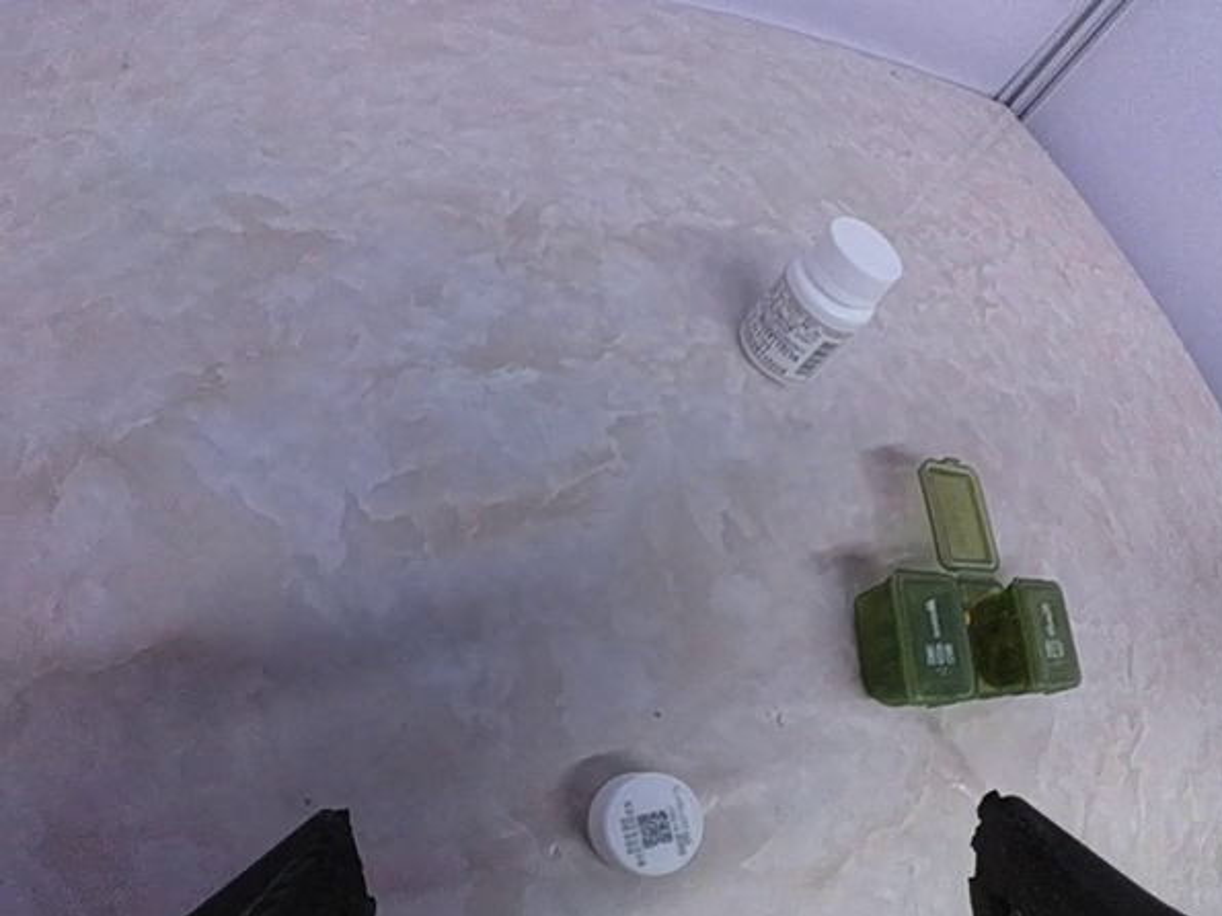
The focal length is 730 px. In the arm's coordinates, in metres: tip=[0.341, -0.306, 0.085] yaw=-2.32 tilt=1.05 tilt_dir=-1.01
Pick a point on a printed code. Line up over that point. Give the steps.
Printed code: at (654, 826)
Going straight down, the gripper lands at: (537, 864)
Error right in the image ≈ 0.024 m
Error up in the image ≈ 0.009 m
Image right, in the arm's axes = (cos(yaw), sin(yaw)) = (cos(-2.32), sin(-2.32)) = (-0.681, -0.732)
Image up, in the arm's axes = (-sin(yaw), cos(yaw)) = (0.732, -0.681)
Move = error right × image right + error up × image up = 0.024 × (-0.681, -0.732) + 0.009 × (0.732, -0.681) = (-0.010, -0.024) m
Target = tip + move = (0.341, -0.306) + (-0.010, -0.024) = (0.331, -0.330) m
Length of the move = √((-0.010)² + (-0.024)²) = 0.026 m
Lined up already (within 0.02 m)? 0.026 ≥ 0.02, so no
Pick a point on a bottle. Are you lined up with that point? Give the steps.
Bottle: at (824, 298)
Going straight down, the gripper lands at: (537, 864)
Error right in the image ≈ 0.072 m
Error up in the image ≈ 0.162 m
Image right, in the arm's axes = (cos(yaw), sin(yaw)) = (cos(-2.32), sin(-2.32)) = (-0.681, -0.732)
Image up, in the arm's axes = (-sin(yaw), cos(yaw)) = (0.732, -0.681)
Move = error right × image right + error up × image up = 0.072 × (-0.681, -0.732) + 0.162 × (0.732, -0.681) = (0.070, -0.163) m
Target = tip + move = (0.341, -0.306) + (0.070, -0.163) = (0.411, -0.469) m
Length of the move = √(0.070² + (-0.163)²) = 0.177 m
Lined up (within 0.02 m)? 0.177 ≥ 0.02, so no
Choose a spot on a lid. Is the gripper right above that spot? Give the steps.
Lid: at (951, 487)
Going straight down, the gripper lands at: (537, 864)
Error right in the image ≈ 0.133 m
Error up in the image ≈ 0.117 m
Image right, in the arm's axes = (cos(yaw), sin(yaw)) = (cos(-2.32), sin(-2.32)) = (-0.681, -0.732)
Image up, in the arm's axes = (-sin(yaw), cos(yaw)) = (0.732, -0.681)
Move = error right × image right + error up × image up = 0.133 × (-0.681, -0.732) + 0.117 × (0.732, -0.681) = (-0.005, -0.177) m
Target = tip + move = (0.341, -0.306) + (-0.005, -0.177) = (0.336, -0.483) m
Length of the move = √((-0.005)² + (-0.177)²) = 0.177 m
Lined up (within 0.02 m)? 0.177 ≥ 0.02, so no
